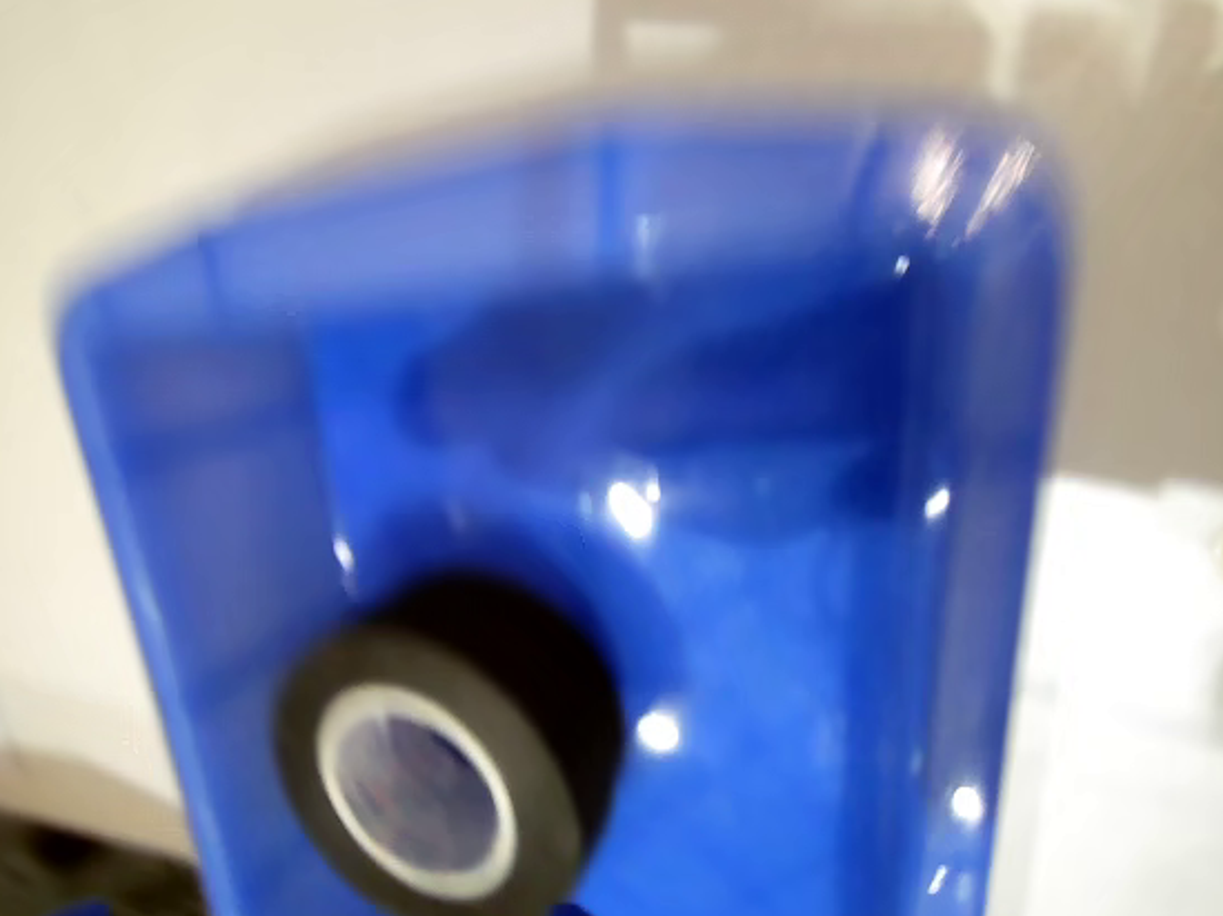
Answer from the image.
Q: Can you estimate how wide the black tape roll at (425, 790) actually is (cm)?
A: 8.1
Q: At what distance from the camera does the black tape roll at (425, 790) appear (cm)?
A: 17.6
